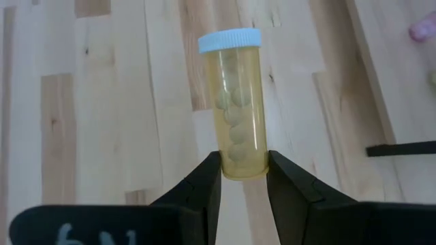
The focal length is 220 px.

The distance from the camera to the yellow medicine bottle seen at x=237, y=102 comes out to 9.7 centimetres.
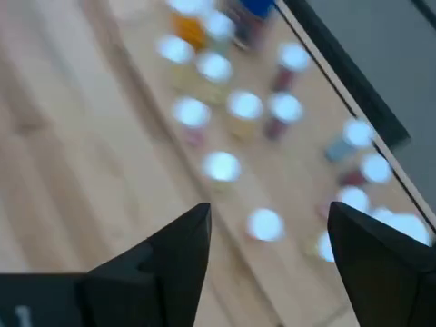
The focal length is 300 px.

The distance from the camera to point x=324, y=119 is 32.7 centimetres.
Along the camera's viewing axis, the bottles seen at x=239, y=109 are 26.3 centimetres out.
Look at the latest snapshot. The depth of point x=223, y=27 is 30.1 centimetres.
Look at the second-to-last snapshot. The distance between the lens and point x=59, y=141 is 25.2 centimetres.
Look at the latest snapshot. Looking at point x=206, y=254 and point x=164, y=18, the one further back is point x=164, y=18.
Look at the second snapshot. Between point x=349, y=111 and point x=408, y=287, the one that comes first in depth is point x=408, y=287.
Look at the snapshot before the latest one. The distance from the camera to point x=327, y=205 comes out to 5.7 centimetres.
